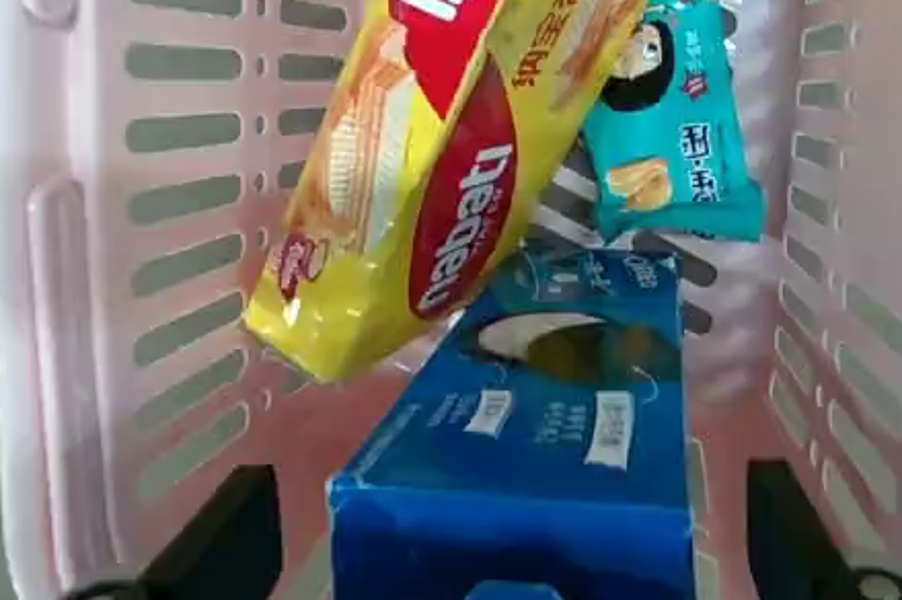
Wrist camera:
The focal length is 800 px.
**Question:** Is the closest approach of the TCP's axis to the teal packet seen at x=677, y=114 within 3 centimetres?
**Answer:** no

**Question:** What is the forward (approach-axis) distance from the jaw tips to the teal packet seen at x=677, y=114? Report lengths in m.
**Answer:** 0.103 metres

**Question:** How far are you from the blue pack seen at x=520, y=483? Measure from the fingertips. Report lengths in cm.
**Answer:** 2.8 centimetres

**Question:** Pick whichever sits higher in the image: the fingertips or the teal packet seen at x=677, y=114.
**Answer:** the teal packet seen at x=677, y=114

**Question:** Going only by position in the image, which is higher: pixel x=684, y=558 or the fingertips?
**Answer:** the fingertips

